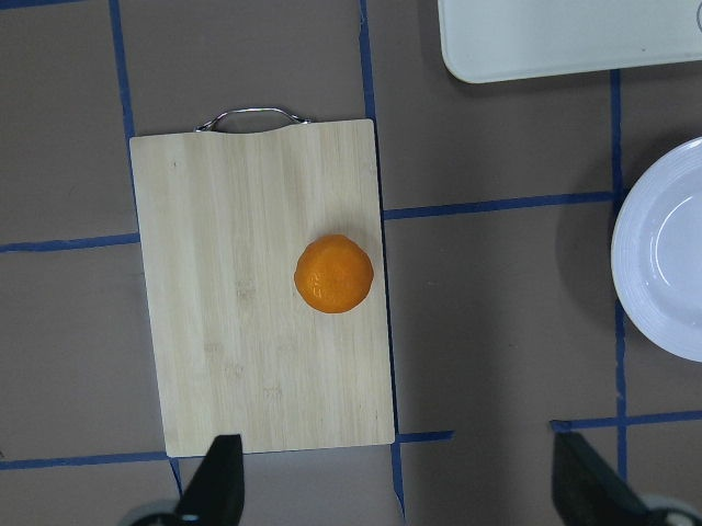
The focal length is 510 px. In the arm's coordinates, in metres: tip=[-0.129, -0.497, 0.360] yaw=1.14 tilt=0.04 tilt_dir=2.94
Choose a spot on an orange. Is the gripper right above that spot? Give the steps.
Orange: at (335, 269)
Going straight down, the gripper lands at: (372, 295)
Offset right in the image ≈ -0.033 m
Offset up in the image ≈ 0.034 m
Image right, in the arm's axes = (cos(yaw), sin(yaw)) = (cos(1.14), sin(1.14)) = (0.418, 0.909)
Image up, in the arm's axes = (-sin(yaw), cos(yaw)) = (-0.909, 0.418)
Move = offset right · image right + offset up · image up = -0.033 · (0.418, 0.909) + 0.034 · (-0.909, 0.418) = (-0.045, -0.016) m
Goal = tip + move = (-0.129, -0.497) + (-0.045, -0.016) = (-0.174, -0.513) m
Distance to move = √((-0.045)² + (-0.016)²) = 0.048 m
Lined up (within 0.02 m)? 0.048 ≥ 0.02, so no
